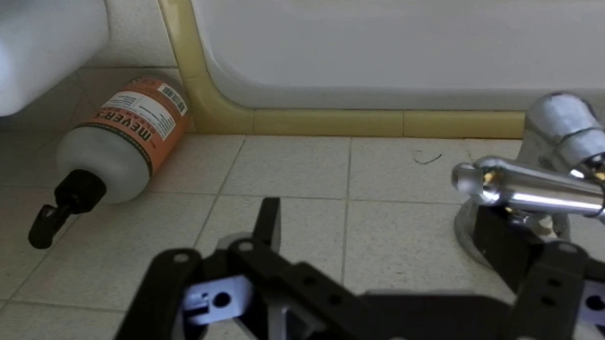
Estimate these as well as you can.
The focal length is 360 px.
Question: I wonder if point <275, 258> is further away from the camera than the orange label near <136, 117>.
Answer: No.

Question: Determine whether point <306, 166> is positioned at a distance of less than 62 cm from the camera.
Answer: Yes.

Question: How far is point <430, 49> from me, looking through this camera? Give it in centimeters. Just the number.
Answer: 33.0

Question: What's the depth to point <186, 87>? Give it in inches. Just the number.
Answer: 14.0

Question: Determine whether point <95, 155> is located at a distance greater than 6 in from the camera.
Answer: Yes.

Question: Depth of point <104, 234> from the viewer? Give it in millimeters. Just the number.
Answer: 282

